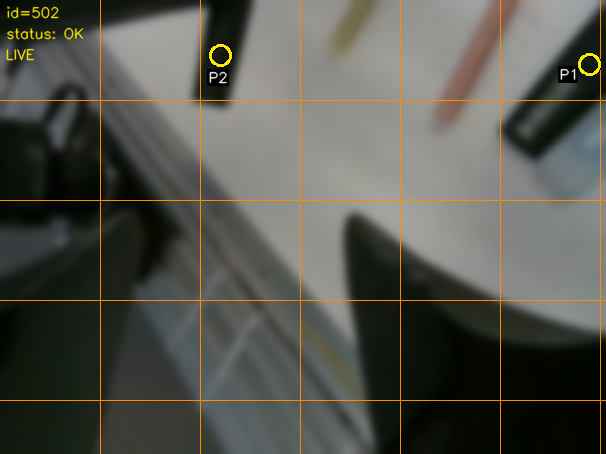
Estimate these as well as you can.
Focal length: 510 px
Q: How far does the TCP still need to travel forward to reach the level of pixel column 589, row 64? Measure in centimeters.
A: 9.6cm
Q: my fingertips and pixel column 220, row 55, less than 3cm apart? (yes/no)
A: No
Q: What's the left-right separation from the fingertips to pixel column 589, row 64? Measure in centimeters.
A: 14.9cm to the right
